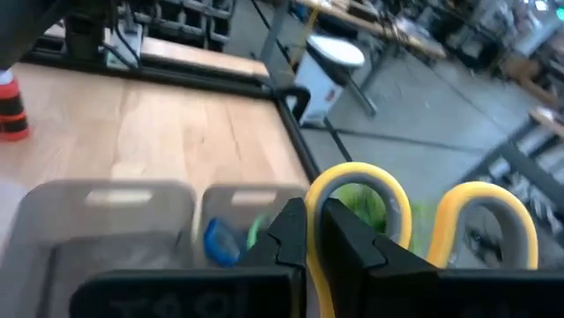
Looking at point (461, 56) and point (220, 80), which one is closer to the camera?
point (220, 80)

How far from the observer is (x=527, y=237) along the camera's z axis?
9.5 cm

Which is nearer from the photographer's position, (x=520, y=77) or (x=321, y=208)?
(x=321, y=208)

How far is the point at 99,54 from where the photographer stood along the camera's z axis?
0.53 meters

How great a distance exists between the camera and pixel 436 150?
2632 millimetres

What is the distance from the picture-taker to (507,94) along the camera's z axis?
402.0 cm

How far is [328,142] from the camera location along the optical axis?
2.10 meters

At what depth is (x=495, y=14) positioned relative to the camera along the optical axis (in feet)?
12.29

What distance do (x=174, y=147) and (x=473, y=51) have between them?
15.758ft

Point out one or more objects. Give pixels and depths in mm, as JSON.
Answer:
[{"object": "yellow scissors", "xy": [390, 216], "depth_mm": 103}]

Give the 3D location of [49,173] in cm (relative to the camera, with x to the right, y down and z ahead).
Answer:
(-30.7, 1.8, 37.2)

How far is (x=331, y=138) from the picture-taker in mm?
2160

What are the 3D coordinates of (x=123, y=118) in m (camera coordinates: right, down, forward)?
(-0.281, -0.073, 0.502)

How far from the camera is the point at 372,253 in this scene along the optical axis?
65mm

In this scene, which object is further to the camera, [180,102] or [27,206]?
[180,102]

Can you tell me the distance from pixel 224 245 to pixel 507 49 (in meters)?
5.03

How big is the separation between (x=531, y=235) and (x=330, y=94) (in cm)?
197.7

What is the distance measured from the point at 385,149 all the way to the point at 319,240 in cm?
234.8
